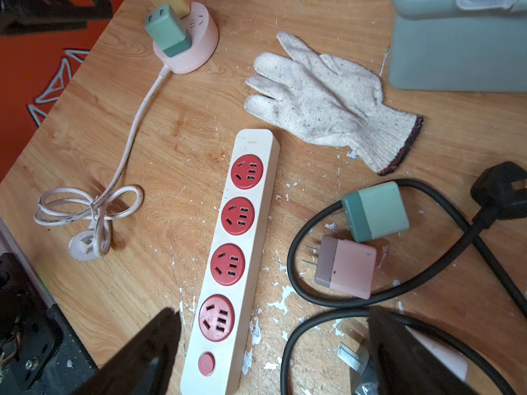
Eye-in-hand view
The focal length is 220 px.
between the green plug @ (165,28) and the black plug @ (506,191), the one farther from the fingertips is the green plug.
Side of the gripper the white power strip @ (213,361) is on (as seen in the image): left
The vertical direction in the picture that takes the white power strip @ (213,361) to the black plug @ (506,191) is up.
the depth move for the white power strip @ (213,361) to reach the green plug @ (165,28), relative to the camera, is farther
